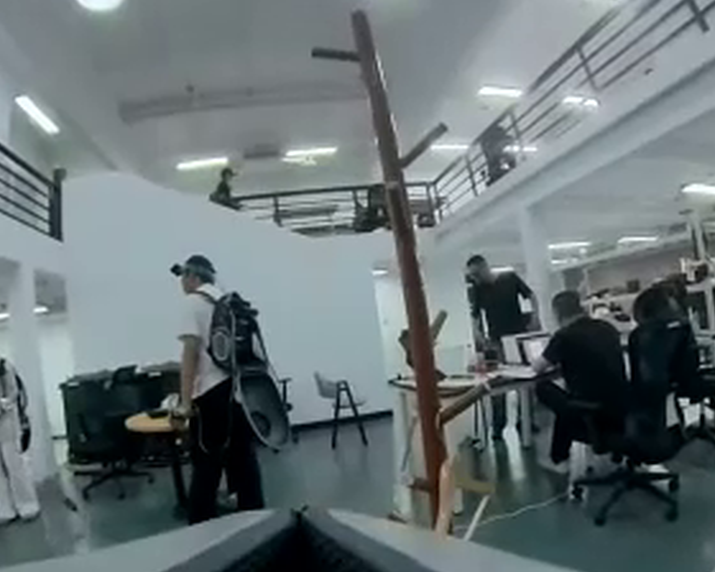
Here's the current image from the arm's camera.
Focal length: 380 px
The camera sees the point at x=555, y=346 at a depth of 2.36 metres.
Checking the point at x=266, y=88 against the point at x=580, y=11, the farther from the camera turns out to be the point at x=266, y=88.
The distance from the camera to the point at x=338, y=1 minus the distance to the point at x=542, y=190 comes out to 0.74 metres.
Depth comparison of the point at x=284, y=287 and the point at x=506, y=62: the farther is the point at x=506, y=62.
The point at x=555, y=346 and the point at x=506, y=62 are 6.57 metres apart.
